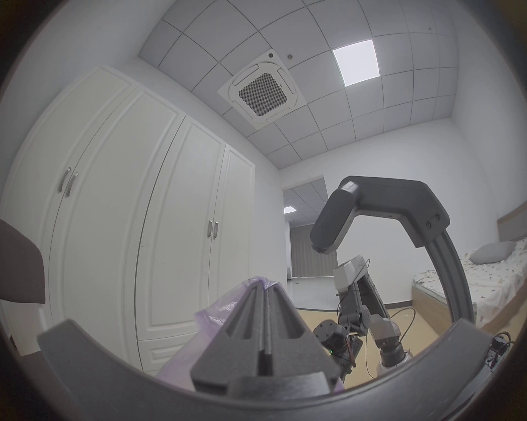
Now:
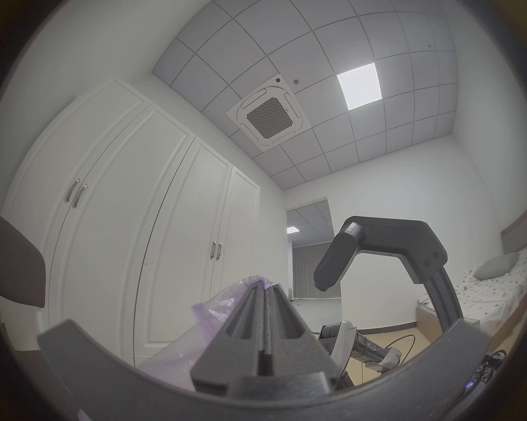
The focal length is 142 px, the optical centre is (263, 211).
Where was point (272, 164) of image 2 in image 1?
[267, 142]
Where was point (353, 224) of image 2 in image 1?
[350, 182]
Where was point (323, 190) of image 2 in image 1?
[319, 168]
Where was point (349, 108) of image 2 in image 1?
[346, 84]
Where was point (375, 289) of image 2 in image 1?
[371, 266]
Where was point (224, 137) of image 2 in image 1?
[216, 116]
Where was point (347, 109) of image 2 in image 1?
[343, 85]
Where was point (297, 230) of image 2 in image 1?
[294, 210]
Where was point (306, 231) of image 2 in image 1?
[303, 210]
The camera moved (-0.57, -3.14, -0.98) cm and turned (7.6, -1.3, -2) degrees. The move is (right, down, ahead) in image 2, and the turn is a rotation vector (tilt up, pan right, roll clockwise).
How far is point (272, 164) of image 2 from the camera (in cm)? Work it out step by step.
Match in image 1: (267, 142)
Lens distortion: small
Without the rotation = (267, 142) rotated by (-7.6, 1.3, 2) degrees = (272, 164)
Disparity in x = 272 - 272 = 0 px, too small to triangulate
Depth by eye: about 266.6 cm
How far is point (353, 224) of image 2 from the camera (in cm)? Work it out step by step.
Match in image 1: (350, 182)
Lens distortion: too large to triangulate
Depth by eye: about 20.2 cm
